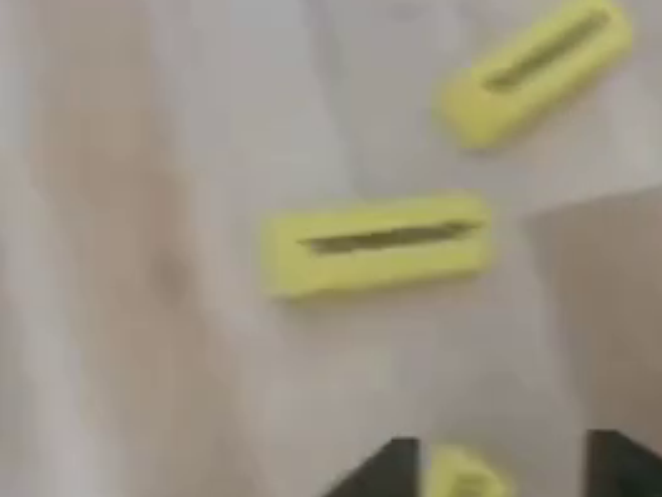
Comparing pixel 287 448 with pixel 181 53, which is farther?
pixel 181 53

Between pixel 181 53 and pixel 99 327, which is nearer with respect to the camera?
pixel 99 327

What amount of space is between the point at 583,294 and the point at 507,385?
0.034m

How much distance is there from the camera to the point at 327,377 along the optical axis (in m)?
0.209

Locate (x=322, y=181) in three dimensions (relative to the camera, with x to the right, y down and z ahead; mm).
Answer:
(-2, -17, 224)

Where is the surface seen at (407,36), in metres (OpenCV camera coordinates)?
(0.023, -0.060, 0.237)

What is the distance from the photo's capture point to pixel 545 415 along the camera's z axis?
0.688 feet

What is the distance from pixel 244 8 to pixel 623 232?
123 millimetres

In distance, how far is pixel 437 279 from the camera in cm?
21.6

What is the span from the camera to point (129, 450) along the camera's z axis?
0.202m

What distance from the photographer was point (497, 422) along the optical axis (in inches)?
8.21

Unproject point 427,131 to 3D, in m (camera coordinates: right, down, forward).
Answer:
(0.028, -0.032, 0.230)

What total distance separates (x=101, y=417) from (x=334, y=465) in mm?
58

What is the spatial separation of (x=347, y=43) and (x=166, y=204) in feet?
0.222

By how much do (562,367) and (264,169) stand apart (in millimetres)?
96

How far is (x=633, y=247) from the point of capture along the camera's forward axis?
0.736 ft

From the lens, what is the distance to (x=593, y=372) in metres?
0.214

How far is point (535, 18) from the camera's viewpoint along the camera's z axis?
24.2cm

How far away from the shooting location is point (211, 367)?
0.209m

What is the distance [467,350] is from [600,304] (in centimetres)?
4.1

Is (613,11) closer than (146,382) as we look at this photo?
No
